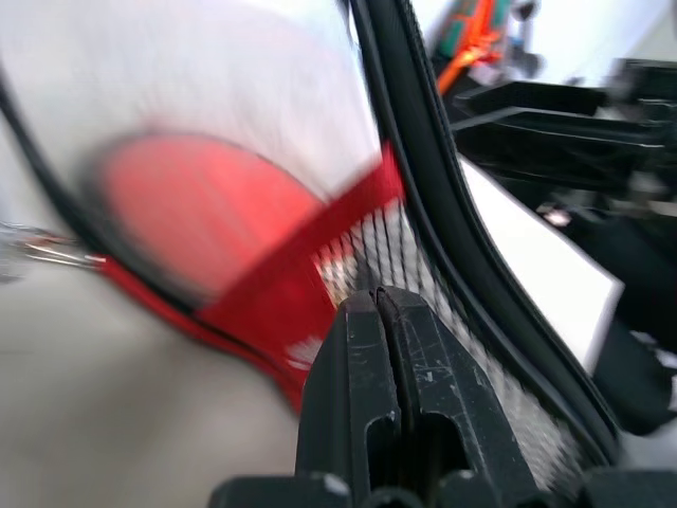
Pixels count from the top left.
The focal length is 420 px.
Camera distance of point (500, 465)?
5.5 cm
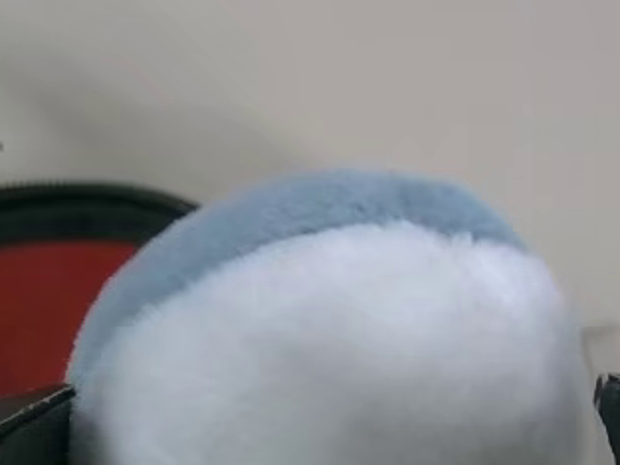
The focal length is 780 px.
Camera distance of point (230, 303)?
8.4 cm
